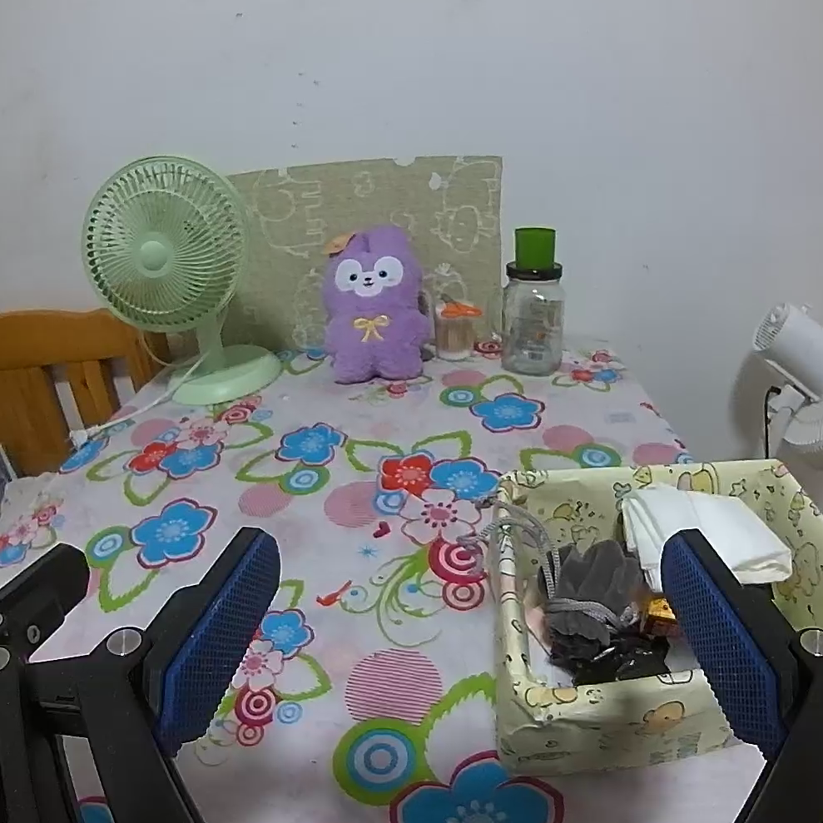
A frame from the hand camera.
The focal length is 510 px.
If paper is unrolled rightward across the image from beyond both, which of the green desk fan or the purple plush toy vanishes under it second? Answer in JSON. -> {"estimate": "the purple plush toy"}
Viewed from the camera, which direction does the green desk fan move if it trades places with the purple plush toy: right or left? Answer in JSON. -> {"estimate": "right"}
